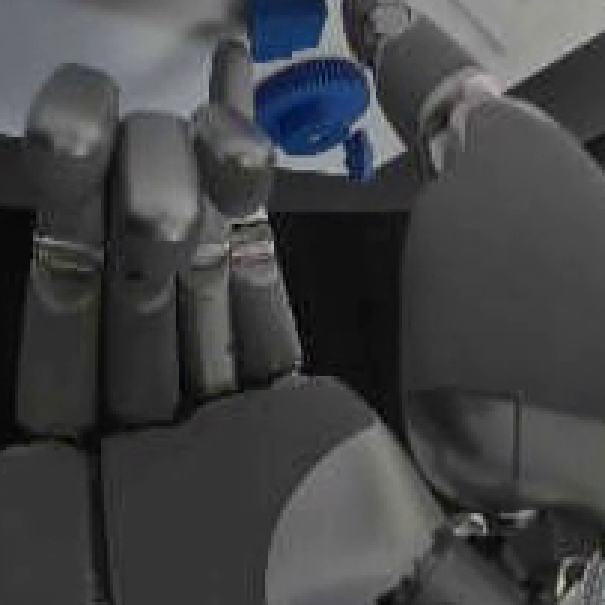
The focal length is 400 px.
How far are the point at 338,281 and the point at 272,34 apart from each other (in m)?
0.82

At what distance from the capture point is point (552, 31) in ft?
0.55

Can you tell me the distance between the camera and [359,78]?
162 mm

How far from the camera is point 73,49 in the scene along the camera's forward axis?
0.374 ft

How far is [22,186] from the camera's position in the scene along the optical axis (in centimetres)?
22.1

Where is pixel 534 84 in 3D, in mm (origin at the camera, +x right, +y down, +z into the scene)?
(183, -125, 260)

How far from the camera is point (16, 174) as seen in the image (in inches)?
8.11

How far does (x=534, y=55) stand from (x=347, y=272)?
76.0cm

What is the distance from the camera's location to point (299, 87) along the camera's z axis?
0.510 feet

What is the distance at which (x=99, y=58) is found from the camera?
0.12 meters

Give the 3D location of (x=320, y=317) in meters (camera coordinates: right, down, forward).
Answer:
(0.038, 0.026, 0.871)

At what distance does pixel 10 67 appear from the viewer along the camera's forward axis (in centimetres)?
11.2

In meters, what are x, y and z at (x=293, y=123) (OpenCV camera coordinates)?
(-0.004, -0.063, 0.171)

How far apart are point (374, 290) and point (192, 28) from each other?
91.3 centimetres

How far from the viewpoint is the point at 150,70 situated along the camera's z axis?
0.453ft

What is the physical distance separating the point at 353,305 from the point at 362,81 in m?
0.79
